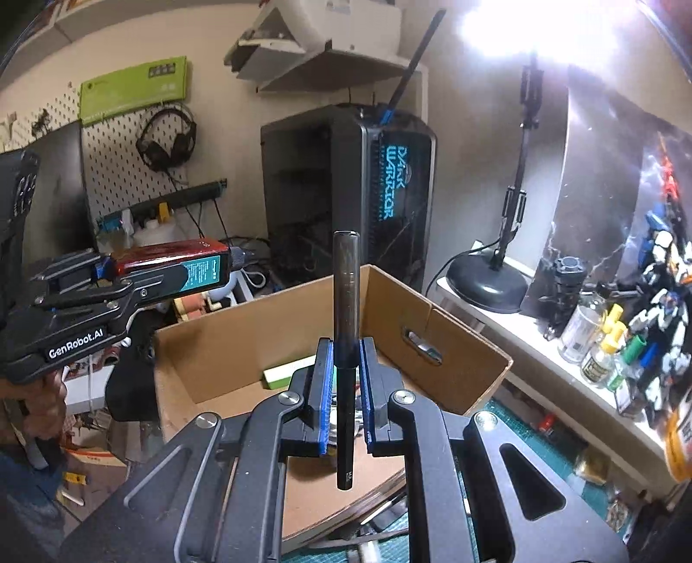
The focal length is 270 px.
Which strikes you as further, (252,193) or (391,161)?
(252,193)

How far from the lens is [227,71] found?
60.9 centimetres

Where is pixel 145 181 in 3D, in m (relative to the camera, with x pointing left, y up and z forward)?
(0.639, 0.315, 0.644)

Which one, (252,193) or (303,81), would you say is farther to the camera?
(252,193)

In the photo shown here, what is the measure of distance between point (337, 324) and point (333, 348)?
0.011 metres

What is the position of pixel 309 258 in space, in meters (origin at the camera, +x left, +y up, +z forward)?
(0.083, 0.049, 0.637)

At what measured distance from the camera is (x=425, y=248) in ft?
1.737

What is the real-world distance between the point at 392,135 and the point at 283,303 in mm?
309

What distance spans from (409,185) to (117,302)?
44.6 centimetres

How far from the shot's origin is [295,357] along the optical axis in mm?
424

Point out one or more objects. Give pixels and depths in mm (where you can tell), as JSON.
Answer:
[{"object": "robot model", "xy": [661, 282]}, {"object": "green-and-white block", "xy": [285, 372]}, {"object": "thin black pen", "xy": [346, 346], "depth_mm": 115}, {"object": "black PC tower", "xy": [346, 190], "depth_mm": 422}, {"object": "box", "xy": [471, 346], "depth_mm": 300}]

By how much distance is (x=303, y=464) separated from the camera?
282mm

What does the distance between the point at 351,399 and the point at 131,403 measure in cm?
48.0

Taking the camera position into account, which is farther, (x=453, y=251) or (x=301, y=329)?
(x=453, y=251)

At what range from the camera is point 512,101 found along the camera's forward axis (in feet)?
1.120

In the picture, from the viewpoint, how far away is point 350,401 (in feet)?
0.383

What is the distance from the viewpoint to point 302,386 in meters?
0.091

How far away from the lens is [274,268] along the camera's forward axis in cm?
92.3
